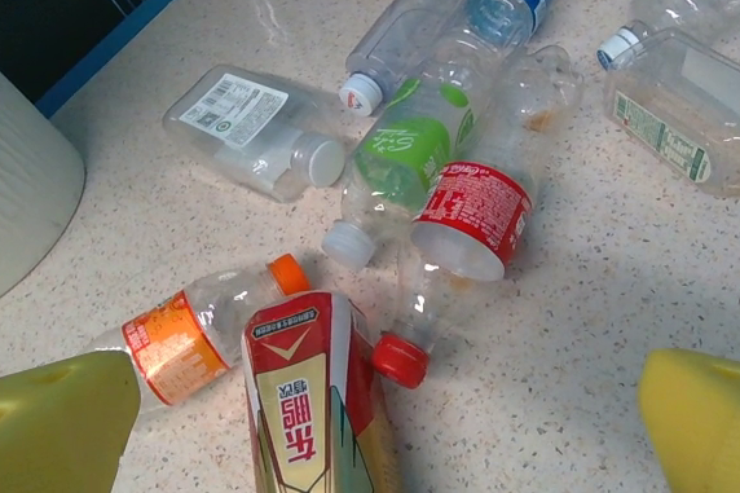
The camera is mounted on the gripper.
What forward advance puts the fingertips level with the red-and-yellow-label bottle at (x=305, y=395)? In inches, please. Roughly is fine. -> about 4 in
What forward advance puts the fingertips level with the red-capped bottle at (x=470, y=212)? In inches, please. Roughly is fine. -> about 7 in
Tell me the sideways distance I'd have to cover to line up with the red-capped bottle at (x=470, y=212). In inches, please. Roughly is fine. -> right by 2 in
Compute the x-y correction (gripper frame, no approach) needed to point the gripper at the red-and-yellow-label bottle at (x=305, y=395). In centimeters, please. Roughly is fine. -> left by 4 cm / down by 12 cm
